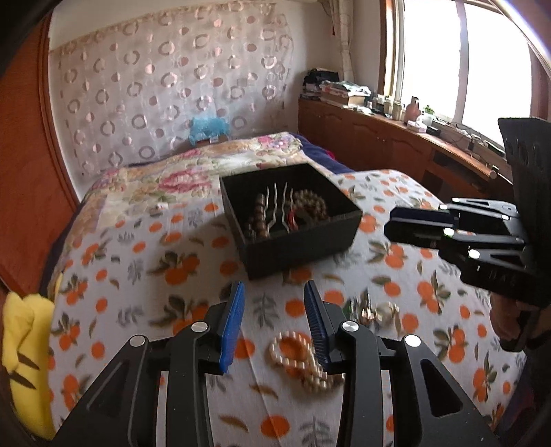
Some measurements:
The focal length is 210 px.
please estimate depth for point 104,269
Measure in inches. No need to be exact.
roughly 8 in
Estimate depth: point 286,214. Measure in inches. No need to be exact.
roughly 10 in
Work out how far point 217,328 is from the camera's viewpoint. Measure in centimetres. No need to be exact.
roughly 8 cm
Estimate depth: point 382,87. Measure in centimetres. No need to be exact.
roughly 140 cm
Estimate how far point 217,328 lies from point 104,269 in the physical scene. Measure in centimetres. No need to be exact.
roughly 24 cm
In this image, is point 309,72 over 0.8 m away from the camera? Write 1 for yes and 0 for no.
1
